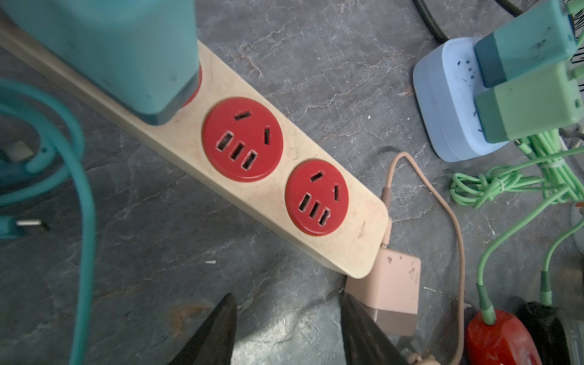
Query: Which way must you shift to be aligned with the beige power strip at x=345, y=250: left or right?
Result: right
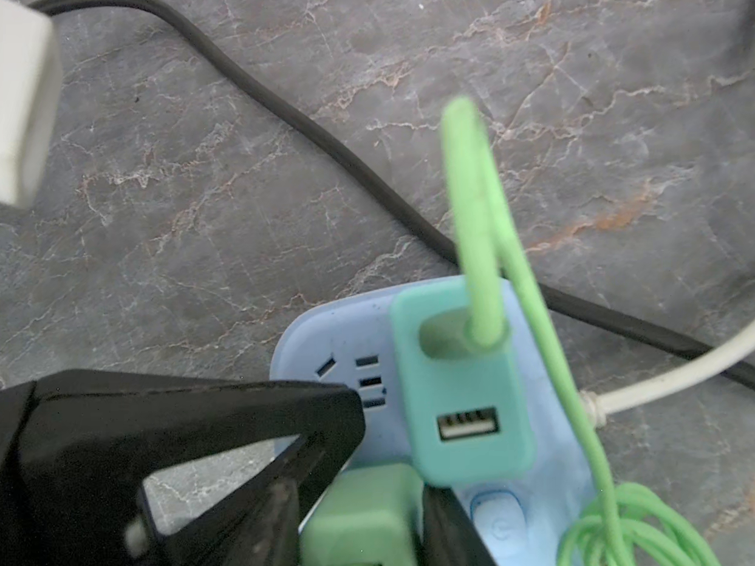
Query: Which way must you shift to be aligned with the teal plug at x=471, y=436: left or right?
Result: right
